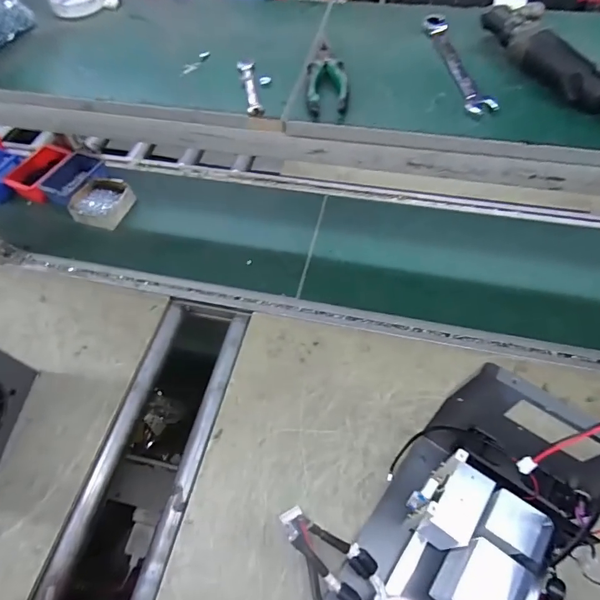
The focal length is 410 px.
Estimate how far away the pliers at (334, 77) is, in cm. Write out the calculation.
Edges: (318, 49), (318, 120)
True span across the line of sight ≈ 8.6 cm
Span in the image = 120 − 49 = 71 px
Distance = focal length × true span / span in the image = 410 × 8.6 / 71 = 49.7 cm
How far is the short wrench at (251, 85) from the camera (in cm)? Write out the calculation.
Edges: (244, 61), (256, 116)
True span across the line of sight ≈ 7.0 cm
Span in the image = √((256 − 244)² + (116 − 61)²) = 56 px
Distance = focal length × true span / span in the image = 410 × 7.0 / 56 = 51.2 cm
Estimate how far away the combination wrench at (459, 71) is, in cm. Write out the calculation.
Edges: (425, 17), (483, 112)
True span across the line of sight ≈ 14.0 cm
Span in the image = √((483 − 425)² + (112 − 17)²) = 111 px
Distance = focal length × true span / span in the image = 410 × 14.0 / 111 = 51.7 cm
